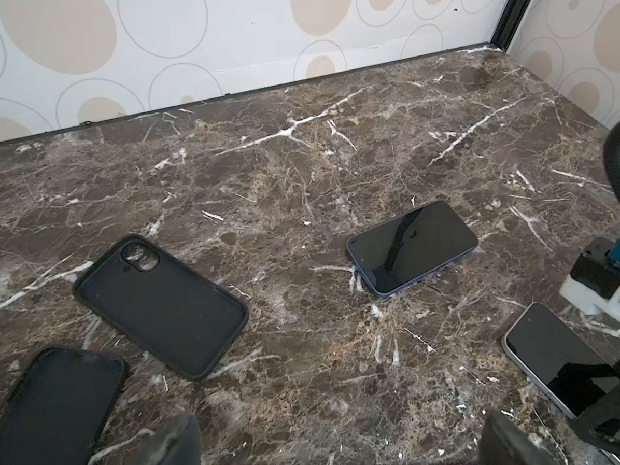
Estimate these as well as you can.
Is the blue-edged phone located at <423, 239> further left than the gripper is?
no
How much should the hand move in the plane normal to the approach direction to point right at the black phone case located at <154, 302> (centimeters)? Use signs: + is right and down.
(-16.6, 10.9)
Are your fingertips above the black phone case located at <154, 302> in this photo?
no
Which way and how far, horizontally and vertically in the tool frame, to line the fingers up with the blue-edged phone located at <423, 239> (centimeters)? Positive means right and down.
(9.9, 9.1)
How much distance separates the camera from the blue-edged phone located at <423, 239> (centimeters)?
38.8
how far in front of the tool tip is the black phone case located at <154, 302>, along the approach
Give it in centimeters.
20.2
